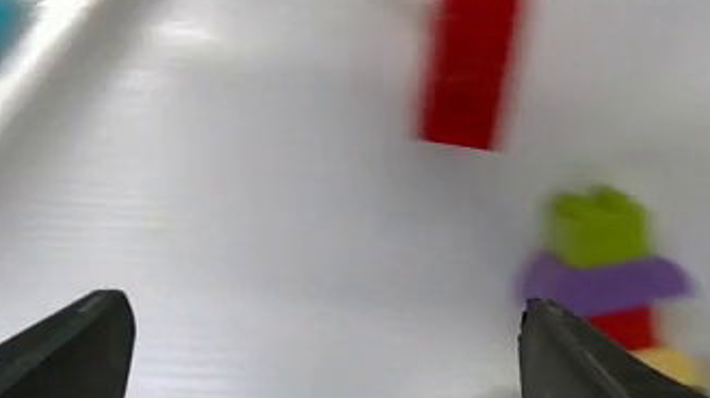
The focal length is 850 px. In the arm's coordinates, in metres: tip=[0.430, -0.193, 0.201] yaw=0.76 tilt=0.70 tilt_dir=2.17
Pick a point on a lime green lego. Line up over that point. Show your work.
Lime green lego: at (596, 228)
Spot straight below the gripper: (272, 169)
Gap right in the image: about 0.119 m
Gap up in the image: about -0.020 m
Image right, in the arm's axes = (cos(yaw), sin(yaw)) = (cos(0.76), sin(0.76)) = (0.725, 0.689)
Image up, in the arm's axes = (-sin(yaw), cos(yaw)) = (-0.689, 0.725)
Move = gap right * image right + gap up * image up = 0.119 * (0.725, 0.689) + (-0.020) * (-0.689, 0.725) = (0.100, 0.067) m
Target = tip + move = (0.430, -0.193) + (0.100, 0.067) = (0.530, -0.126) m
Distance to move = sqrt(0.100^2 + 0.067^2) = 0.120 m
Lined up before moving (within 0.02 m)? 0.120 >= 0.02, so no
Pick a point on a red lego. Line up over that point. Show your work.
Red lego: at (481, 5)
Spot straight below the gripper: (272, 169)
Gap right in the image: about 0.076 m
Gap up in the image: about 0.062 m
Image right, in the arm's axes = (cos(yaw), sin(yaw)) = (cos(0.76), sin(0.76)) = (0.725, 0.689)
Image up, in the arm's axes = (-sin(yaw), cos(yaw)) = (-0.689, 0.725)
Move = gap right * image right + gap up * image up = 0.076 * (0.725, 0.689) + 0.062 * (-0.689, 0.725) = (0.012, 0.097) m
Target = tip + move = (0.430, -0.193) + (0.012, 0.097) = (0.442, -0.096) m
Distance to move = sqrt(0.012^2 + 0.097^2) = 0.098 m
Lined up before moving (within 0.02 m)? 0.098 >= 0.02, so no
